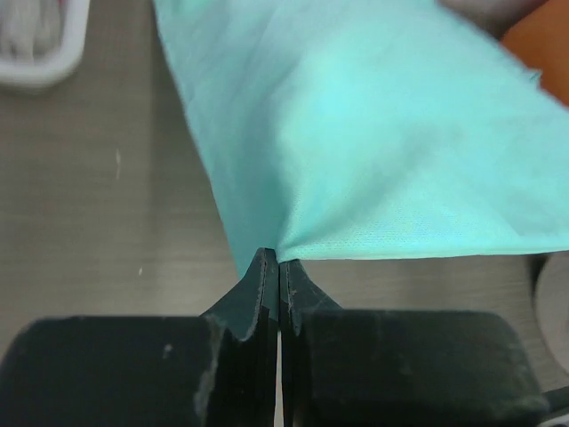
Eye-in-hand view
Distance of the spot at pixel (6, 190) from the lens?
Roughly 0.315 meters.

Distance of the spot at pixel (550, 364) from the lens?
Roughly 0.601 meters.

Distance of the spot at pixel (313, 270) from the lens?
Roughly 0.436 meters.

